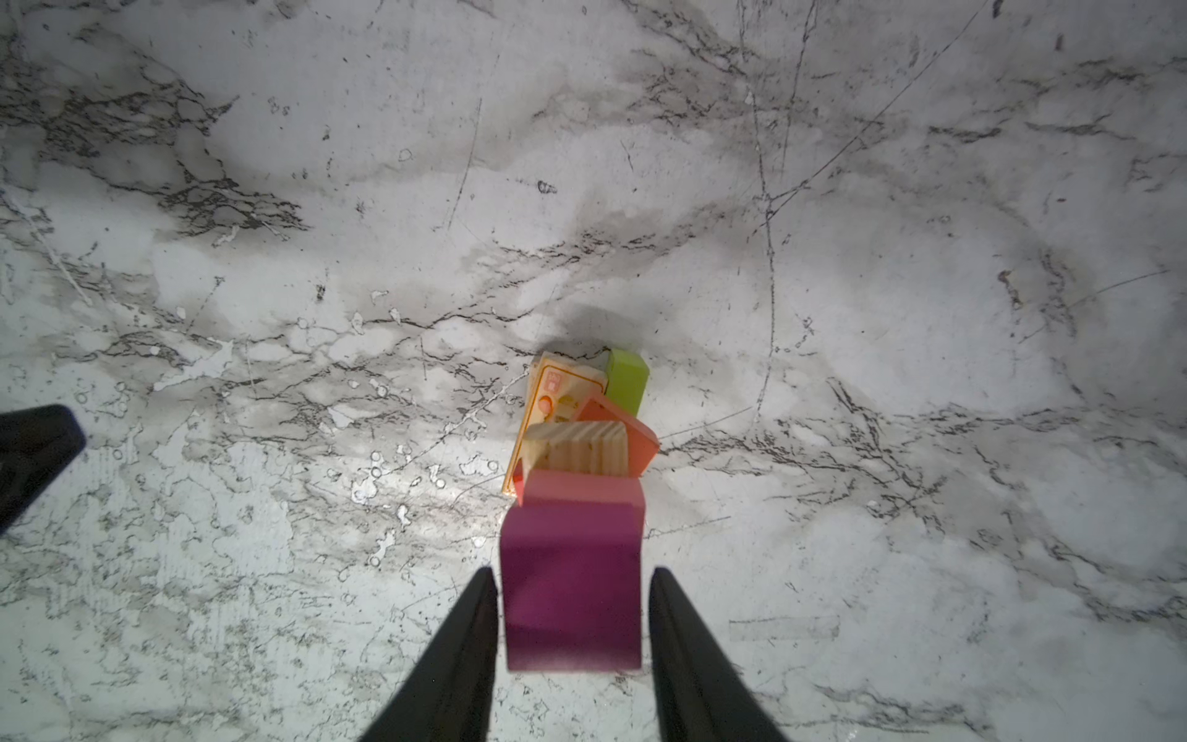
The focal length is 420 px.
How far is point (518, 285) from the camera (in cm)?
19.4
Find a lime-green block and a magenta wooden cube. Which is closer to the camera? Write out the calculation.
Lime-green block: at (628, 372), depth ≈ 16.9 cm
Magenta wooden cube: at (566, 545), depth ≈ 8.5 cm
Comparison: 8.5 < 16.9
Closer to the camera: magenta wooden cube
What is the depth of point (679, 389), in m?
0.200
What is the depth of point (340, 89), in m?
0.182
